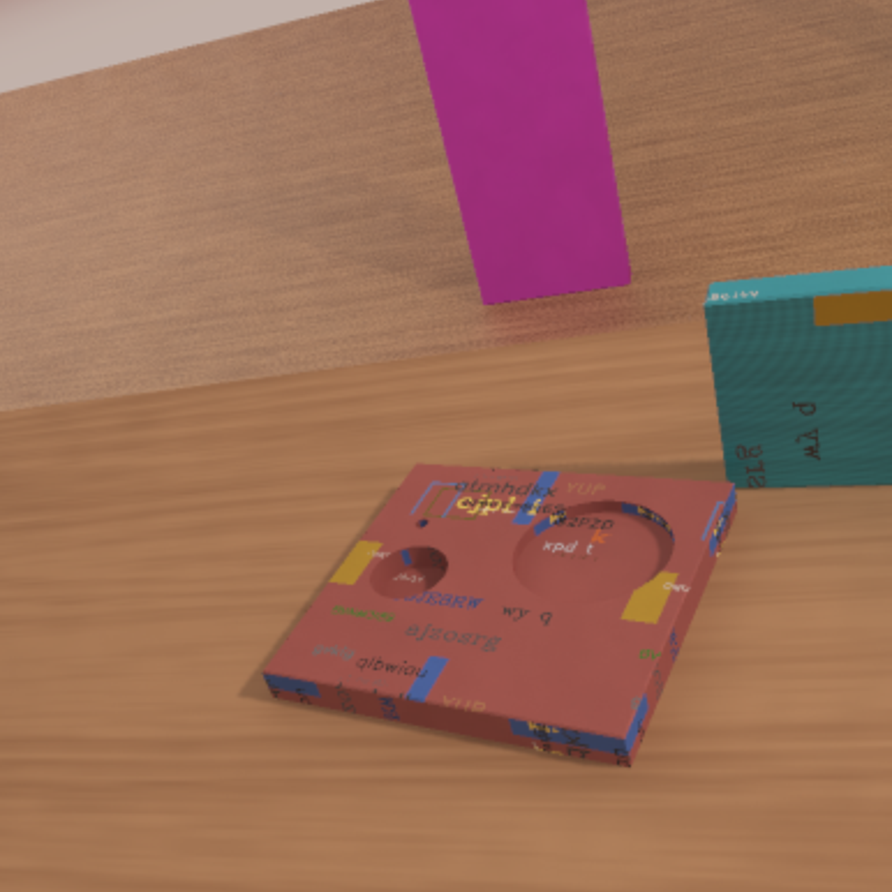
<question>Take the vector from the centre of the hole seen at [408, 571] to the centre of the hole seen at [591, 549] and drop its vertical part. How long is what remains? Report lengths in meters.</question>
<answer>0.052</answer>
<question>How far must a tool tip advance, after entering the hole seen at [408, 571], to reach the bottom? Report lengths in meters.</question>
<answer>0.008</answer>
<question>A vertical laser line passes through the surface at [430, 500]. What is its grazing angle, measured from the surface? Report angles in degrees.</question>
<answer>90</answer>
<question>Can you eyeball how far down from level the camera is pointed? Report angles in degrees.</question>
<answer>31</answer>
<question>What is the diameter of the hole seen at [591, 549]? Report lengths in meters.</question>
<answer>0.044</answer>
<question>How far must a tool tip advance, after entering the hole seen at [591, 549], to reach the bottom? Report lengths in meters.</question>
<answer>0.004</answer>
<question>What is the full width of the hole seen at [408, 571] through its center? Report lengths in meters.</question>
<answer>0.023</answer>
